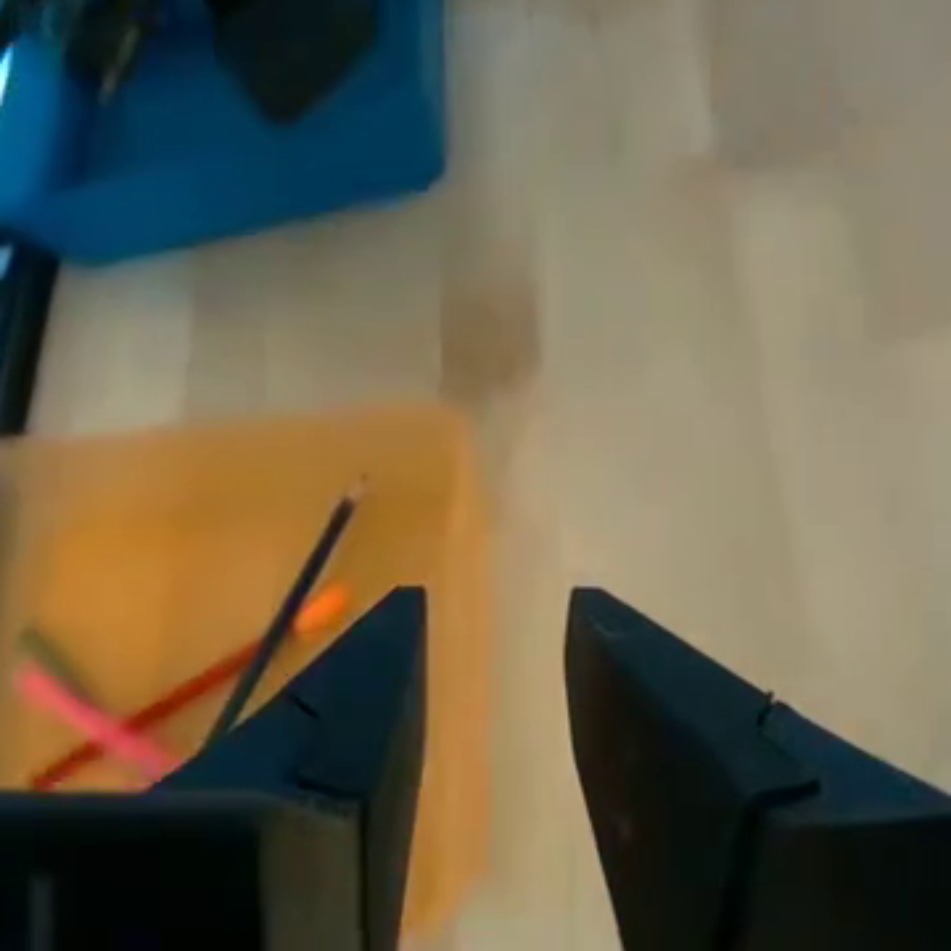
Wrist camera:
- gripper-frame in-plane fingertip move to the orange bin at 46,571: 7.9 inches to the left and 5.2 inches down
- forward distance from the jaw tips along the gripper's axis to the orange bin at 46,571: 11.6 inches
